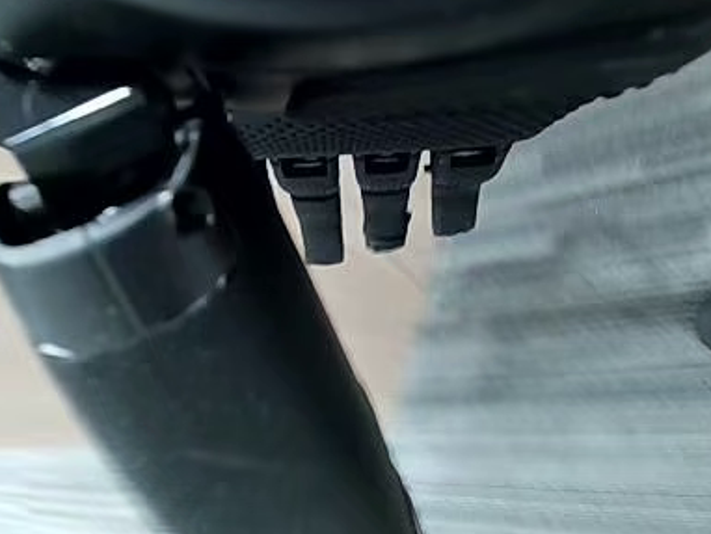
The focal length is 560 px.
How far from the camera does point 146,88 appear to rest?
0.184 ft

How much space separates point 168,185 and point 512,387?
641 millimetres

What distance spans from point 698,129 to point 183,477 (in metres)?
0.670

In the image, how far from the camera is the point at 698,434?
1.836 ft

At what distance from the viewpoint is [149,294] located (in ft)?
0.189

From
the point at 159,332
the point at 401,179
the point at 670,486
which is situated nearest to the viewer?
the point at 159,332

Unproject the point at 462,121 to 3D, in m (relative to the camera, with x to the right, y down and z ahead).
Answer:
(0.013, -0.018, 0.072)

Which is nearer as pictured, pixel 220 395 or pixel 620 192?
pixel 220 395

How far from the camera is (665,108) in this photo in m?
0.620

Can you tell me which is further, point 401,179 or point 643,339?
point 643,339

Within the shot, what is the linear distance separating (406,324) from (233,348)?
656mm

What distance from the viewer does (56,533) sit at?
3.311 ft

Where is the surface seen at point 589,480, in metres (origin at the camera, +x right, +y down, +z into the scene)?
(0.243, 0.225, 0.598)

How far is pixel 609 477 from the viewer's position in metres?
0.590

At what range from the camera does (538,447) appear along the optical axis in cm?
62.6

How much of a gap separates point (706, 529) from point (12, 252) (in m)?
0.661

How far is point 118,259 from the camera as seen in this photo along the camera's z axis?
2.17 inches

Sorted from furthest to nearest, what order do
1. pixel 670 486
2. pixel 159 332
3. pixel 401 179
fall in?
pixel 670 486 > pixel 401 179 > pixel 159 332

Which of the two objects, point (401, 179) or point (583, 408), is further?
point (583, 408)

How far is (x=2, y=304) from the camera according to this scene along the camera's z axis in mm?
295

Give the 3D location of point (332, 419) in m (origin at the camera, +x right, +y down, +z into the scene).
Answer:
(-0.003, 0.021, 0.077)

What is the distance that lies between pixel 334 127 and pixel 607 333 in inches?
23.99

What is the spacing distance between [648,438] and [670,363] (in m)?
0.078
